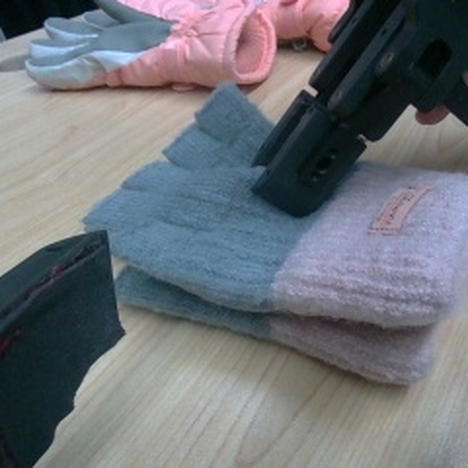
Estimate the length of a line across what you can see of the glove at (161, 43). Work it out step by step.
Real span ≈ 19.7 cm
Edges: (31, 45), (275, 42)
Apparent span = √((275 − 31)² + (45 − 42)²) = 244 px
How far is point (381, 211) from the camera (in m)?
0.130
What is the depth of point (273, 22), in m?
0.347
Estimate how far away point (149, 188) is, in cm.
18.5
